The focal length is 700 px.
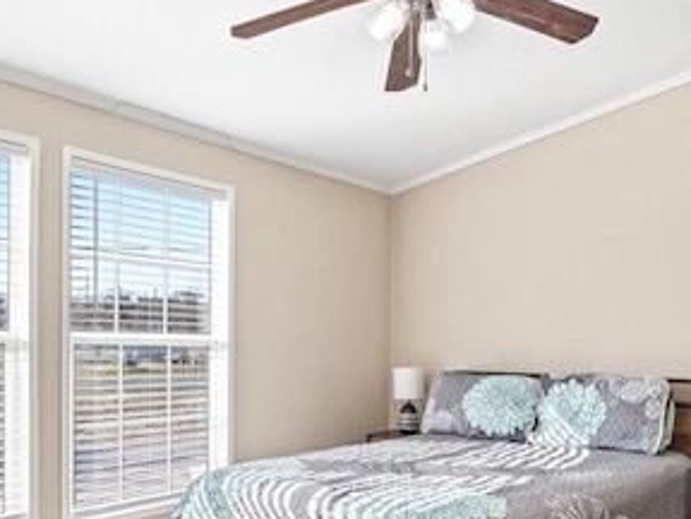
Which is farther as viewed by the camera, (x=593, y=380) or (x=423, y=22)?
(x=593, y=380)

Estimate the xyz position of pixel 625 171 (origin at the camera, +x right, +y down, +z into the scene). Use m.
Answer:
(1.73, -0.52, 4.34)

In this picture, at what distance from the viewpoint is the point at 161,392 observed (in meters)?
3.87

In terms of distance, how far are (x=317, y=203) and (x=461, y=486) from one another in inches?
104

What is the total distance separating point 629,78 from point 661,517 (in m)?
2.46

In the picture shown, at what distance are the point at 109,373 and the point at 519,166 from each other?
2966 millimetres

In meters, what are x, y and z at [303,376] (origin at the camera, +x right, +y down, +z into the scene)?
(-0.28, 0.80, 4.64)

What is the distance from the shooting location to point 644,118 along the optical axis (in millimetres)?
4296

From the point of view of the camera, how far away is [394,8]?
92.9 inches

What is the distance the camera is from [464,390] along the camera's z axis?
4412 millimetres

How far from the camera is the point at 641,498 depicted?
286 centimetres

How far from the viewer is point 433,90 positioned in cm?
395

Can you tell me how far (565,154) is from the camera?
4.62 m

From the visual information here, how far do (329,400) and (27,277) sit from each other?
222 cm

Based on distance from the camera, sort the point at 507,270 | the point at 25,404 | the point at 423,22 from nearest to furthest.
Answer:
the point at 423,22
the point at 25,404
the point at 507,270

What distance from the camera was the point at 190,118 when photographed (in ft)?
13.3

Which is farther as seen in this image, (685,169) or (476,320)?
(476,320)

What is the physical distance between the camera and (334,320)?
492 cm

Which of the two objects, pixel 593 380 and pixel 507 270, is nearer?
pixel 593 380

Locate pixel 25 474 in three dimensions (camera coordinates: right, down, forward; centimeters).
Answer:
(-150, 102, 323)

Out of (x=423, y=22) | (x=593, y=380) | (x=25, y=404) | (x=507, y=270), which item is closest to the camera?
(x=423, y=22)

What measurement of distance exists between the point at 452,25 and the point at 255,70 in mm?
1400

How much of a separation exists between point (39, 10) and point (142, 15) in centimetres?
38
